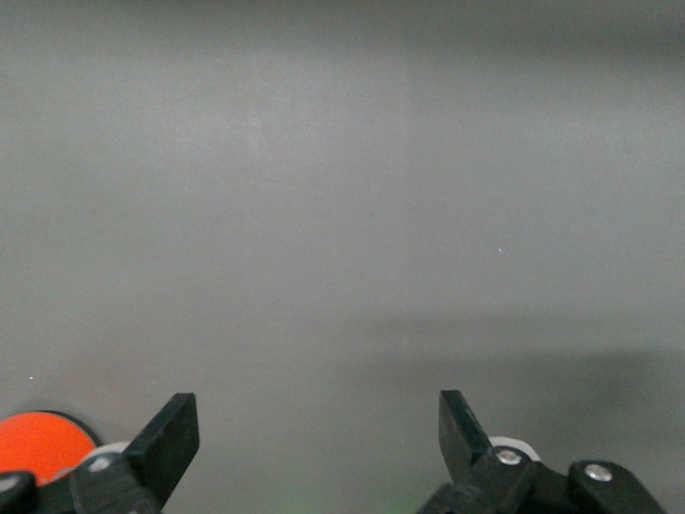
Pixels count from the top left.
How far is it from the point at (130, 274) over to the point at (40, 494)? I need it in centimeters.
Close to 54.9 centimeters.
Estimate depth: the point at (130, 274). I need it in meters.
Somewhere near 0.596 meters.
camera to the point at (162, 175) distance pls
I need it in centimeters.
Depth: 57.7 centimeters.
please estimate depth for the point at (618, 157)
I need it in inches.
Looks like 22.8 inches.
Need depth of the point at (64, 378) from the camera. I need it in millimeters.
615 millimeters.
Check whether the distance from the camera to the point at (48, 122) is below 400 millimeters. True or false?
False.
